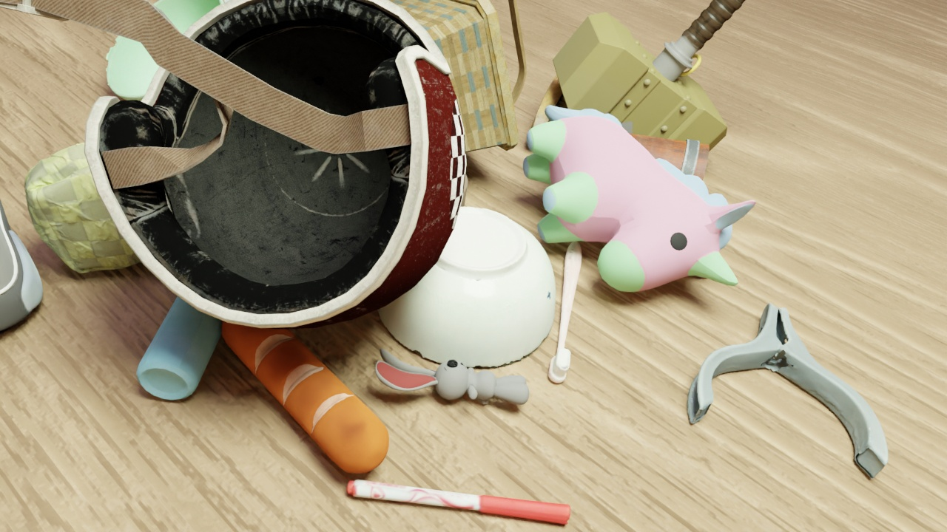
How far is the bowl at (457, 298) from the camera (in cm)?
55.7
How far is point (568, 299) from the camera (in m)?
0.579
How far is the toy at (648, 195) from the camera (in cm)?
62.6
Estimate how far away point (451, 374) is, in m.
0.479
